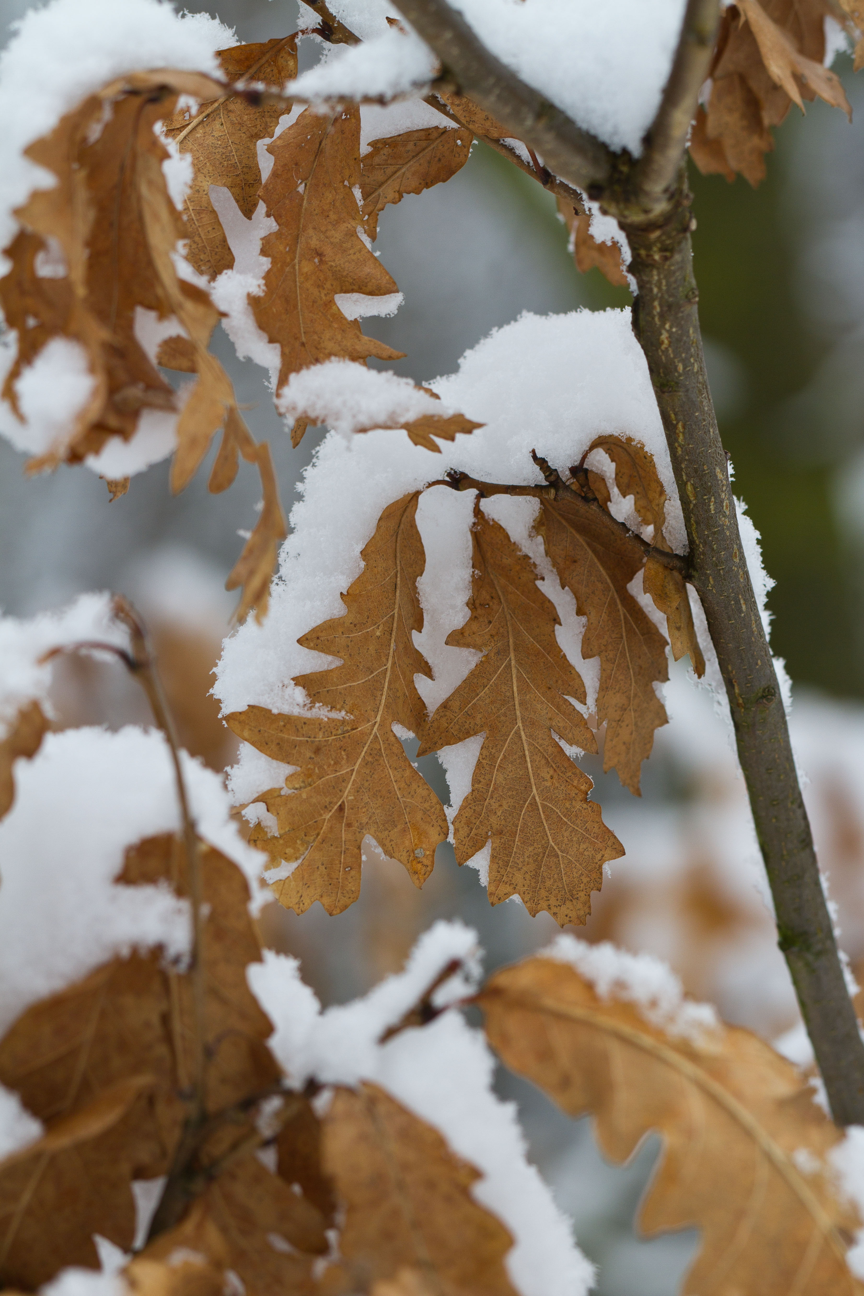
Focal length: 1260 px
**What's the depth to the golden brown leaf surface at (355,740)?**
30.7cm

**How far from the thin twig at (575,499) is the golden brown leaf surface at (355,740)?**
7.9cm

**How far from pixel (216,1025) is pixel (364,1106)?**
3.2cm

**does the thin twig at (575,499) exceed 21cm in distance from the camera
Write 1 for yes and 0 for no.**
1

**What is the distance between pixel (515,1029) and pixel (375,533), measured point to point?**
12.5cm

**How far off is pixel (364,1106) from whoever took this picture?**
22.3cm

